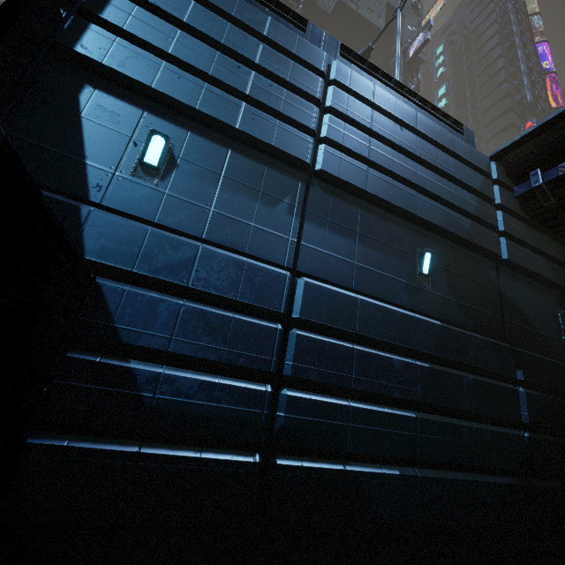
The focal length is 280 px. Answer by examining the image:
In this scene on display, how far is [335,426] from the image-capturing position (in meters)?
4.47

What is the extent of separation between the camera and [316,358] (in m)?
4.66

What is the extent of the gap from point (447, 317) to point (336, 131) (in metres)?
4.91

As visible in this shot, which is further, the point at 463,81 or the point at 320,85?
the point at 463,81

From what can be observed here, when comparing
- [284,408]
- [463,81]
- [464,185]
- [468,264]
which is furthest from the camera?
[463,81]

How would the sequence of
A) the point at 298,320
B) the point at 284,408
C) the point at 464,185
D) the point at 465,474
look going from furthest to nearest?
the point at 464,185, the point at 465,474, the point at 298,320, the point at 284,408

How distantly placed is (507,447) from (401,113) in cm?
829

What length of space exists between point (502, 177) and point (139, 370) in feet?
36.8

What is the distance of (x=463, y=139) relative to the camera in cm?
928

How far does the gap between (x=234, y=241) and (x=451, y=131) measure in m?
8.66

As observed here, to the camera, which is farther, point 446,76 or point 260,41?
point 446,76

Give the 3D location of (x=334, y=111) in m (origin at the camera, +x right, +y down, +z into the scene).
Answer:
(1.20, -3.98, 6.59)

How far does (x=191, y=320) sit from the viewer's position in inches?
159

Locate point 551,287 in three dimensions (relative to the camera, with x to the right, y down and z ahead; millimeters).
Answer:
(8259, 149, 8680)

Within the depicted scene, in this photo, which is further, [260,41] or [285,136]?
[260,41]

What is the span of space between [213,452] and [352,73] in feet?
28.7

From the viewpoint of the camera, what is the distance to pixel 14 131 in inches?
156

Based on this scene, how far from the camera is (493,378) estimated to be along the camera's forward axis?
6586mm

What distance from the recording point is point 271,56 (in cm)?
616

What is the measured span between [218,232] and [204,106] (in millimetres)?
2378

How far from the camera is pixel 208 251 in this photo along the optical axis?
441cm

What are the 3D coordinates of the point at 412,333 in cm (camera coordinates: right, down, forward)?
(261, 102, 566)

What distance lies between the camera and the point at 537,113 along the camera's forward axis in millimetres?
43938
